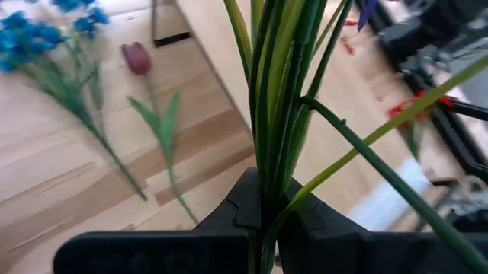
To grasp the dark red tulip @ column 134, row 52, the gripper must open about 3.4 centimetres.
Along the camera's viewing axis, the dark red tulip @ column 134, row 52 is 36.5 centimetres out.
